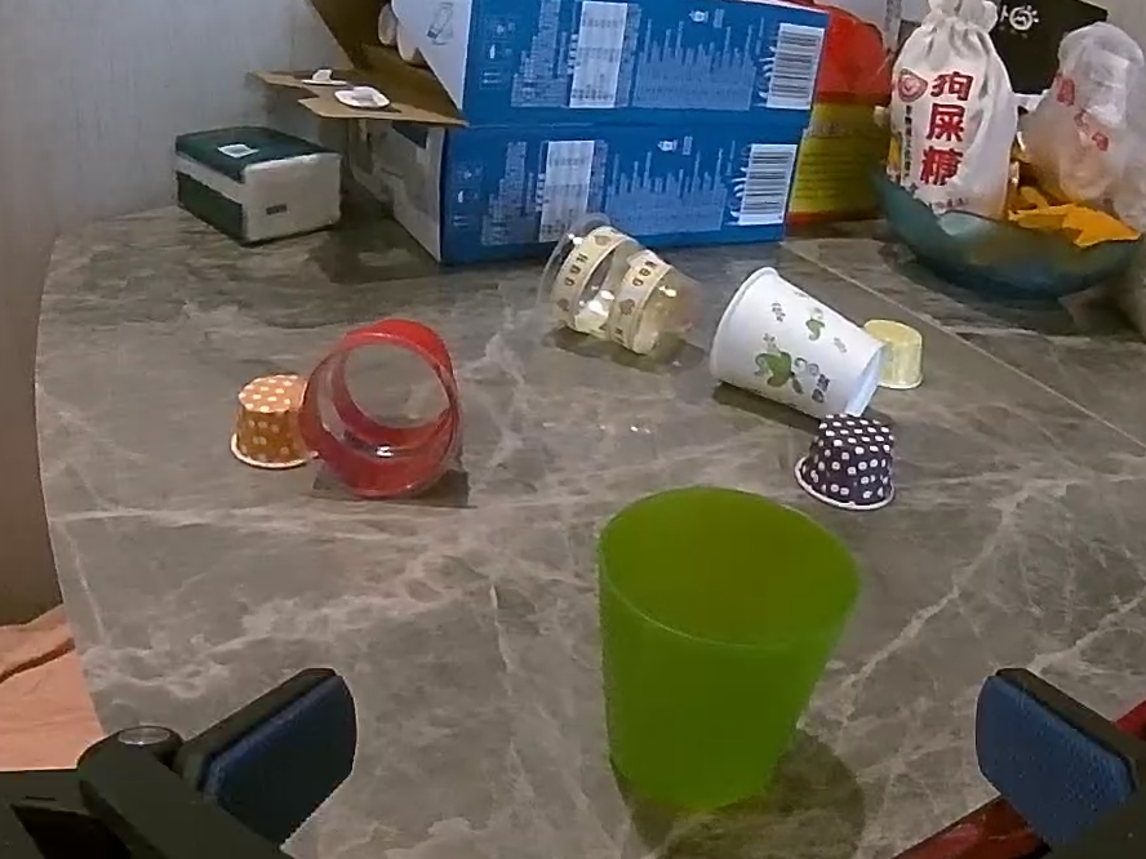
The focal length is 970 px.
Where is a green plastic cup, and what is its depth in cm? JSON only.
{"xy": [724, 592], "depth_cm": 29.3}
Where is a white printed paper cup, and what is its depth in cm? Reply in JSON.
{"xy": [781, 342], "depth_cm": 49.4}
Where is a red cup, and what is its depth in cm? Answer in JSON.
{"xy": [380, 458], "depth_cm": 41.1}
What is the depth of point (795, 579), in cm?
28.6
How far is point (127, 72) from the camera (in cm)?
65.1
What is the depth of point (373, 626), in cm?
33.8
